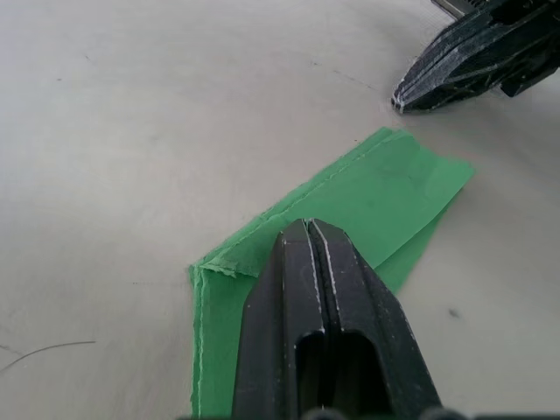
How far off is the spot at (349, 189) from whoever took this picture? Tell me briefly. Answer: Looks like 12.1 cm.
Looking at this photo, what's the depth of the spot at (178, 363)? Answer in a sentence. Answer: It's roughly 8.5 cm from the lens.
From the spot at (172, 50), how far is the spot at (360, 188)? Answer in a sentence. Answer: I get 10.1 cm.
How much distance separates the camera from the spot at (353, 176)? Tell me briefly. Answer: Maybe 12.5 cm.
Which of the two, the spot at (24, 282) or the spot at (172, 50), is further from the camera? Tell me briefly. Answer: Probably the spot at (172, 50).
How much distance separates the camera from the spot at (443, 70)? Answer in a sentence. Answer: Its depth is about 14.4 cm.
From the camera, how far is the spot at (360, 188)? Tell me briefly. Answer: Close to 12.2 cm.
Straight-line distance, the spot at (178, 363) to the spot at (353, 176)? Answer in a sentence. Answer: The distance is about 8.3 cm.
